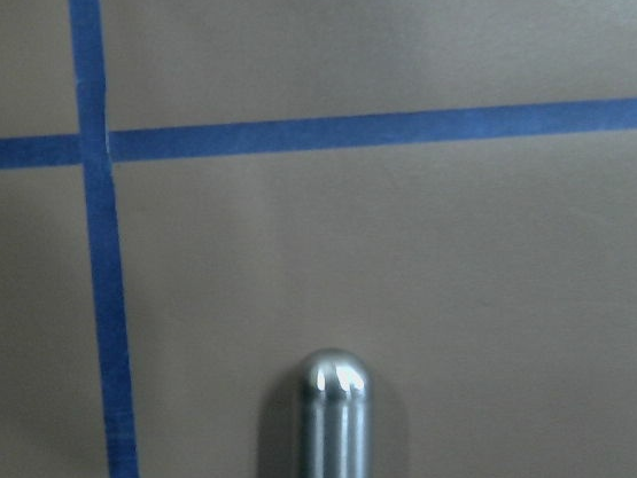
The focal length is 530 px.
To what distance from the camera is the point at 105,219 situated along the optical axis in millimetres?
169

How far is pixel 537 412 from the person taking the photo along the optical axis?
17.1 cm

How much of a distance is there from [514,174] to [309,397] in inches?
3.68

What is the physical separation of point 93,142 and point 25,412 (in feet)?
0.294

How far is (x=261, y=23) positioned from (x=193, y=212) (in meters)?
0.063

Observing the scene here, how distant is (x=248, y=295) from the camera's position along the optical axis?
170 mm

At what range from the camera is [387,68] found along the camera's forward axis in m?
0.168

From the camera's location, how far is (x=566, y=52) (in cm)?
16.8

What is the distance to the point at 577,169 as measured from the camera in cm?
16.9

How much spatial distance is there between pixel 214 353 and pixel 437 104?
0.348ft

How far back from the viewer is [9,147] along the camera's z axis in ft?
0.551

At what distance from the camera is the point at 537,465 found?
0.172 m

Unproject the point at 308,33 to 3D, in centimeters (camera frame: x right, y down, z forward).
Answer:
(-0.3, -6.4, 16.7)

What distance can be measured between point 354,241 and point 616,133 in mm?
89

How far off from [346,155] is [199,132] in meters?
0.047

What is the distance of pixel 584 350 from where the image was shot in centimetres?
17.1

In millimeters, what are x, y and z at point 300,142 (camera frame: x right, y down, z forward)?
(-6, -30, 168)

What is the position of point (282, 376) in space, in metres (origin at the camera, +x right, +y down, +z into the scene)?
(-0.011, 0.044, 0.171)
